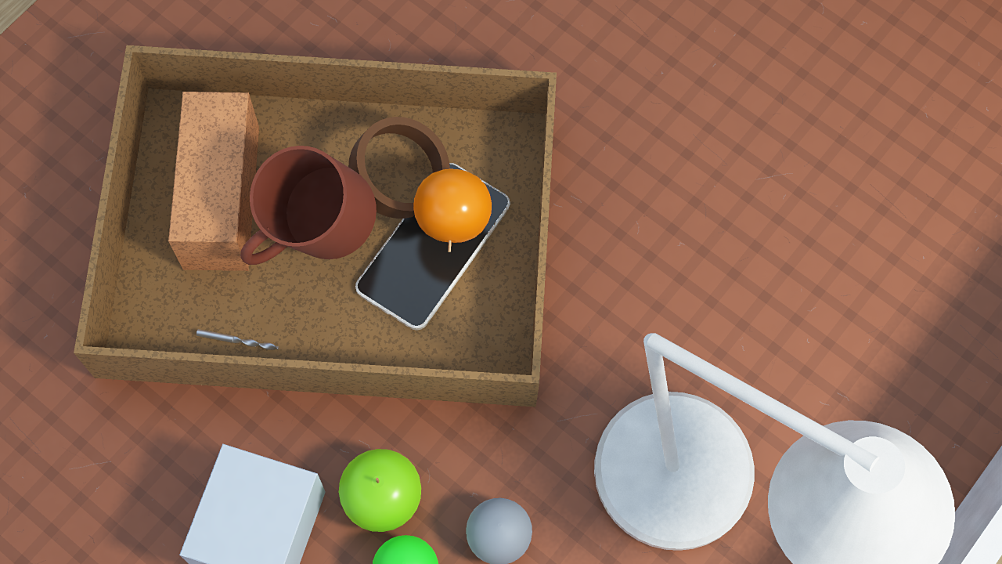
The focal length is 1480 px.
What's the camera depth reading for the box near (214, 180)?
Approx. 1.33 metres
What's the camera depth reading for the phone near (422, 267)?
Approx. 1.37 metres
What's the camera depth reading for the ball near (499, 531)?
Approx. 1.24 metres
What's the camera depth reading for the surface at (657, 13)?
Approx. 1.48 metres
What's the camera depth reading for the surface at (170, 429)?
Approx. 1.32 metres
